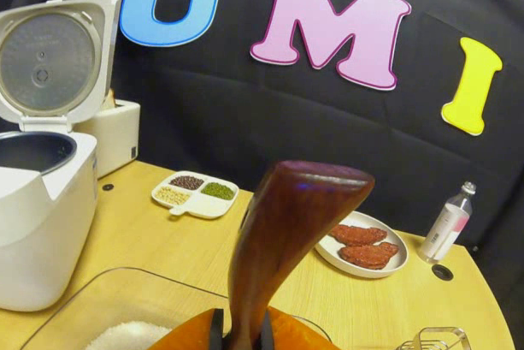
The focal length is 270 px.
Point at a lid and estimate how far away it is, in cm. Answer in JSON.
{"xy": [53, 37], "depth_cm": 27.6}
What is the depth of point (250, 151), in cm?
68.8
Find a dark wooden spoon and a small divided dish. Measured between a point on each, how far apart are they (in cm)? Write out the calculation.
Dark wooden spoon: pixel (308, 192), depth ≈ 7.6 cm
Small divided dish: pixel (186, 188), depth ≈ 56.6 cm
Difference in the image plane ≈ 12.6 cm
Depth difference = 56.6 - 7.6 = 49.0 cm
Straight-line distance = √(difference in the image plane² + depth difference²) = √(12.6² + 49.0²) = 50.6 cm
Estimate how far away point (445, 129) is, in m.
0.54
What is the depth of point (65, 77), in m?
0.33
